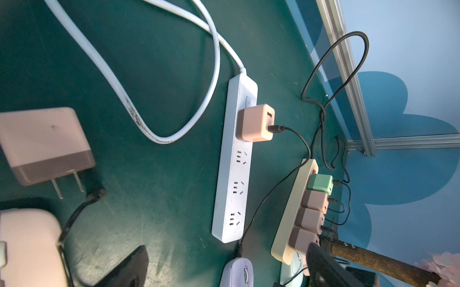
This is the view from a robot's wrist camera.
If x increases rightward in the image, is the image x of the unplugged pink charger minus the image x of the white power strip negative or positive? negative
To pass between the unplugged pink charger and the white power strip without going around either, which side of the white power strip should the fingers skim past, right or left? left
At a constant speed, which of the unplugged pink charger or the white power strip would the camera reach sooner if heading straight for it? the unplugged pink charger
